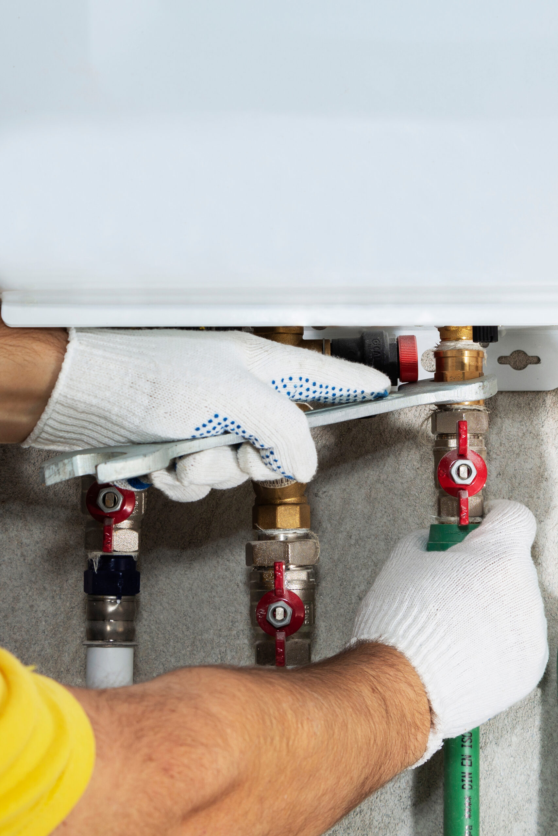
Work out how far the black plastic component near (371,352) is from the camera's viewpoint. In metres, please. 0.55
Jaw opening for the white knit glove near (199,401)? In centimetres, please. 9
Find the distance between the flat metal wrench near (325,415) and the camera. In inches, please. 20
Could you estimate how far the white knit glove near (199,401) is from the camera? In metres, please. 0.49
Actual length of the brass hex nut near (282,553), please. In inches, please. 2
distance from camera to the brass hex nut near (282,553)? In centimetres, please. 58
